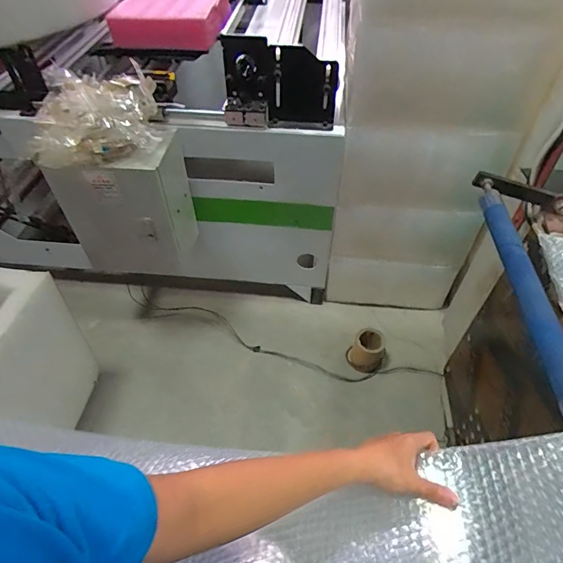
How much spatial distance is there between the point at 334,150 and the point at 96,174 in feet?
2.034

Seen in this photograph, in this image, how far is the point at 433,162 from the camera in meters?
1.136

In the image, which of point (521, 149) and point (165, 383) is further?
point (165, 383)

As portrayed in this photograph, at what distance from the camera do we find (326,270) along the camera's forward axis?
147.5 cm

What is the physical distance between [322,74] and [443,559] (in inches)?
38.19

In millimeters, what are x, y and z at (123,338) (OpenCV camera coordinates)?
(-610, 221, 1555)

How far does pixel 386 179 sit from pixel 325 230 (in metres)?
0.262

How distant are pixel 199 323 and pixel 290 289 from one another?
1.237ft

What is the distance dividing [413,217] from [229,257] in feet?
2.118

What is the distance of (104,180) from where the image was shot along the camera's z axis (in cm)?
102.2

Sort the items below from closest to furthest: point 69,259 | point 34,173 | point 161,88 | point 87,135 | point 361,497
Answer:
1. point 361,497
2. point 87,135
3. point 161,88
4. point 34,173
5. point 69,259

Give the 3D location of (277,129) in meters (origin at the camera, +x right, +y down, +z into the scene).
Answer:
(-0.010, -0.404, 1.068)

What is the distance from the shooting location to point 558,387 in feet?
1.567

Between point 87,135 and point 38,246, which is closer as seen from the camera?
point 87,135

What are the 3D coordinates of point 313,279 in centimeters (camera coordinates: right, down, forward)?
(11.9, -0.7, 151.3)

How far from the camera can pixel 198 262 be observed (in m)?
1.466

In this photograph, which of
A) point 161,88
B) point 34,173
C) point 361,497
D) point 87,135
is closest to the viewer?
point 361,497

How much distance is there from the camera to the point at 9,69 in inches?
44.47

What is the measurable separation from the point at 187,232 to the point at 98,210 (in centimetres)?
28.3

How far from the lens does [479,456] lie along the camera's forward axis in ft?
1.573

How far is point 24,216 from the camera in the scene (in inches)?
60.70

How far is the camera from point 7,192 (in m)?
1.471

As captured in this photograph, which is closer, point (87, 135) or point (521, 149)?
point (87, 135)
